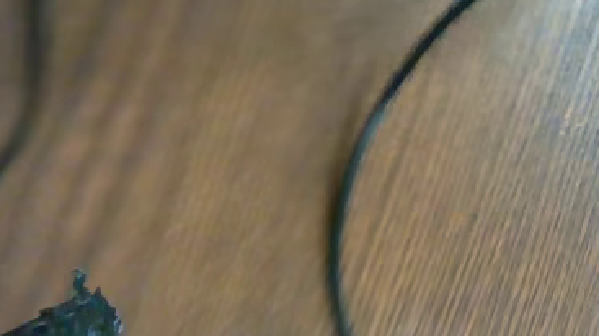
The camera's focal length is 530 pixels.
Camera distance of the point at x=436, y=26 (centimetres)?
It's 14.7 centimetres away.

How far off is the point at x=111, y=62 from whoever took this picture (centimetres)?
It's roughly 15.5 centimetres from the lens.

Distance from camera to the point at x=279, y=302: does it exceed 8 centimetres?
yes

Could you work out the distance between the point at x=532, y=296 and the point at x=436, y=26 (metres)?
Somewhere around 0.083 metres.

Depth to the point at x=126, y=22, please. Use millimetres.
155 millimetres.

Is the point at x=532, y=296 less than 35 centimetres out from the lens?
yes

